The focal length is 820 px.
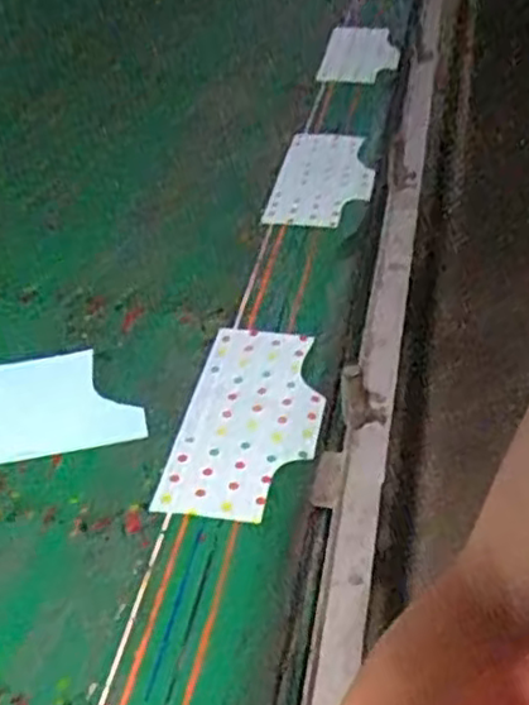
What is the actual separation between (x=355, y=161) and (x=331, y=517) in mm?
722

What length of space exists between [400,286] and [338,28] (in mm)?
974

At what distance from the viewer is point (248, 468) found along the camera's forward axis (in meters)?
0.768

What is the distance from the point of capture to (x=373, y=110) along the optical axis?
143.8 centimetres

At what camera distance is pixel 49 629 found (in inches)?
24.76

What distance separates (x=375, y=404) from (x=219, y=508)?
219mm

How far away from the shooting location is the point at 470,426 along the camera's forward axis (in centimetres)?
81.0

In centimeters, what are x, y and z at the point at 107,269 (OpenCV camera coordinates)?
(-20.6, -10.2, 111.1)

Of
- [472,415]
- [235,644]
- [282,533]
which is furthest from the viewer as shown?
[472,415]

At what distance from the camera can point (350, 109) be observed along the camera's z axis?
4.714 ft

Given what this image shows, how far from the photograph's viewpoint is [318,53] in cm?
168.7

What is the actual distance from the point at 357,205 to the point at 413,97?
1.196 ft

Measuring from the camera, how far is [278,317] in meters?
0.967

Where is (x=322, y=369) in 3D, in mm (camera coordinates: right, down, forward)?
(63, 22, 902)

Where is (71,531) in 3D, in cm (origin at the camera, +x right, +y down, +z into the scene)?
(-17.3, 15.9, 71.2)

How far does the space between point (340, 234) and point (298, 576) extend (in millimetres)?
576

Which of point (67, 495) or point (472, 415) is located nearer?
point (67, 495)

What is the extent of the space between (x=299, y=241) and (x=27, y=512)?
0.533 meters

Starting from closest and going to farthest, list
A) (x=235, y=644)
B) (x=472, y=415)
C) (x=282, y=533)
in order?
(x=235, y=644) < (x=282, y=533) < (x=472, y=415)

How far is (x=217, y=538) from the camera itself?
27.51 inches

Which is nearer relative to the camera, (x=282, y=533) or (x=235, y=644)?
(x=235, y=644)

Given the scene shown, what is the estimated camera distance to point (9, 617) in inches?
25.14
